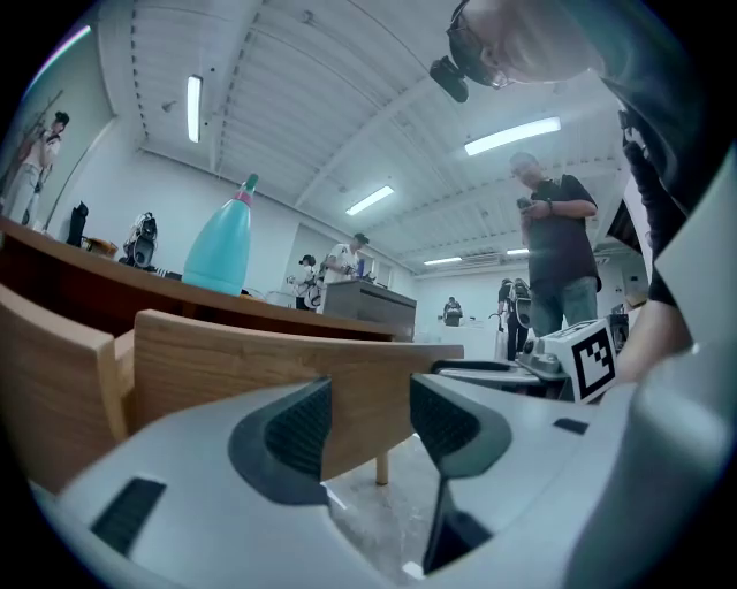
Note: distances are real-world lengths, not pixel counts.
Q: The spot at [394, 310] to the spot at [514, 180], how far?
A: My estimate is 271.3 centimeters.
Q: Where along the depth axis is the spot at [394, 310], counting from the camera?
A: Somewhere near 139.5 centimeters.
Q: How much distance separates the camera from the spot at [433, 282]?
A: 566.0 centimeters or so.
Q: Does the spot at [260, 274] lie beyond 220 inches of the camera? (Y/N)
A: N
